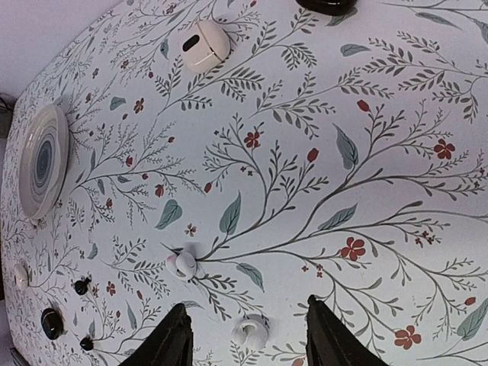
left or right to line up w/ the round plate near (44, 154)?
Left.

how far do I still have to push forward to be even with the round plate near (44, 154)
Round it.
~26 centimeters.

Looking at this frame, how far are the fingertips from the tiny glossy white plastic earbud near (249, 333)? Round it.
~10 centimeters.

